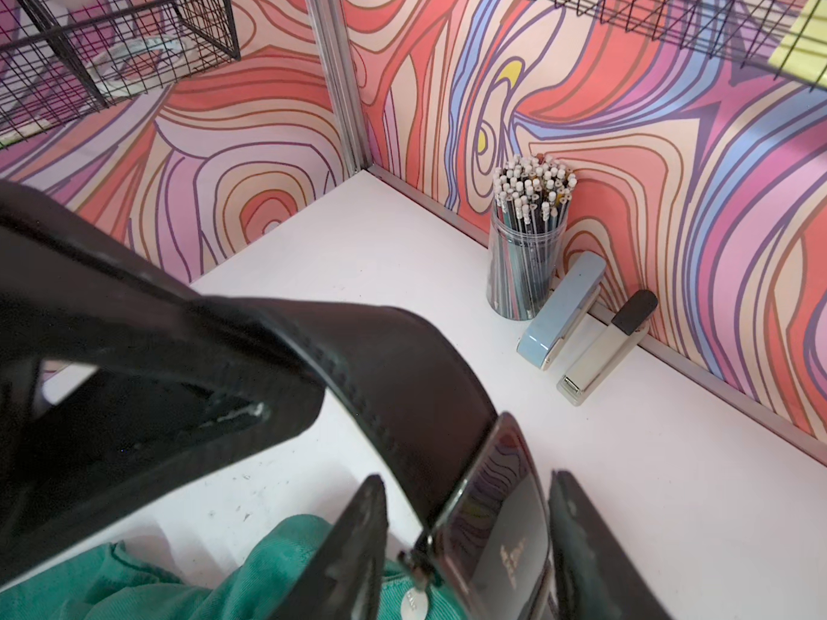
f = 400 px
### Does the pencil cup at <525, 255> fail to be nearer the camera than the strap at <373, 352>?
yes

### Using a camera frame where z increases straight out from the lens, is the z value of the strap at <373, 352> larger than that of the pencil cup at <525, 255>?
no

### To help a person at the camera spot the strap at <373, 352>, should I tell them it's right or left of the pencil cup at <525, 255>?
left

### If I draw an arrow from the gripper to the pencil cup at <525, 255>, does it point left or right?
right

